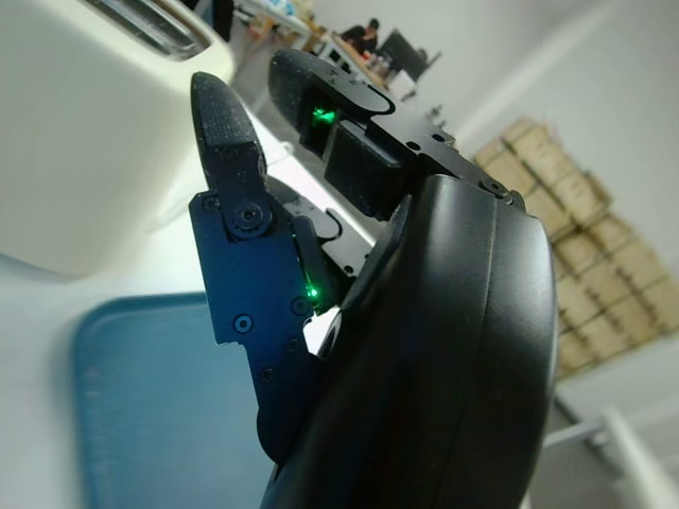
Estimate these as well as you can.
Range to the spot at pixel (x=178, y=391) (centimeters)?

~24.6 cm.

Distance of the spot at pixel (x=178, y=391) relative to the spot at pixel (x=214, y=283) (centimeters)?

~22.0 cm.

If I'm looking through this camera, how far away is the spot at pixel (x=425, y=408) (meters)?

~0.050 m.

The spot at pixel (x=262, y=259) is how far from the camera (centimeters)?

~7.5 cm.

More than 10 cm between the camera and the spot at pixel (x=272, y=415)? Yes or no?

No.

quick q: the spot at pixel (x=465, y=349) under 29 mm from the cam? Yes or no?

No.

